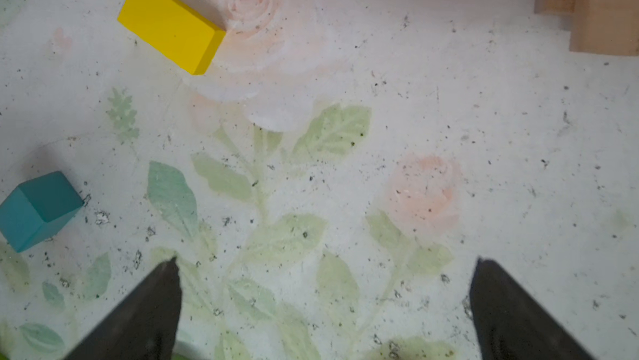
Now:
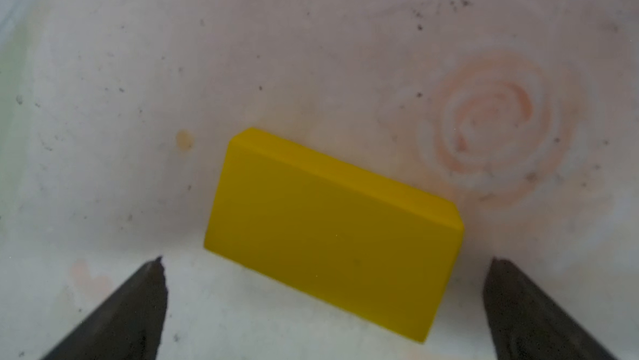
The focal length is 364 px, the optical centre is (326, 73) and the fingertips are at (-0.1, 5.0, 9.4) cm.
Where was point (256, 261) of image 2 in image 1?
[136, 29]
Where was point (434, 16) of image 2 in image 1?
out of view
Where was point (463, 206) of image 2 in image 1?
[229, 33]
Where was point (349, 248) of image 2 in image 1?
[173, 29]
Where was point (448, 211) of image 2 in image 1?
[217, 28]
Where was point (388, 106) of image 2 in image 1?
out of view
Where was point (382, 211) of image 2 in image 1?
[188, 16]
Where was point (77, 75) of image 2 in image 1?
out of view
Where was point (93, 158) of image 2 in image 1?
out of view
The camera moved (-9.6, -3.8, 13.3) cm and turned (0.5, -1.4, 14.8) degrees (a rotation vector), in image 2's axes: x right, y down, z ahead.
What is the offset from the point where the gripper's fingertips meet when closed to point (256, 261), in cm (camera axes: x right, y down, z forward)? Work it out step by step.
Match in image 1: (136, 29)
Lens distortion: small, but non-square pixels can throw off triangulation
Estimated depth: about 9.4 cm
Right of the camera: about -1.8 cm
Down from the camera: about 4.5 cm
Offset = (right, down, depth) - fingertips = (-1.8, 4.5, 9.4) - (-0.1, 5.0, 9.4) = (-1.7, -0.5, 0.0) cm
Would closing now pinch that exact spot? yes
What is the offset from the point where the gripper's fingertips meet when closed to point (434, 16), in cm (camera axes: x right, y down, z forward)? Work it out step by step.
Match in image 1: out of view, so can't triangulate
Estimated depth: about 9.6 cm
Right of the camera = (x - centre x) * depth / focal length = (434 - 326) * 9.6 / 364 = 2.8 cm
Down from the camera = (y - centre y) * depth / focal length = (16 - 73) * 9.6 / 364 = -1.5 cm
Offset = (right, down, depth) - fingertips = (2.8, -1.5, 9.6) - (-0.1, 5.0, 9.4) = (2.9, -6.5, 0.2) cm
Would closing now pinch that exact spot? no
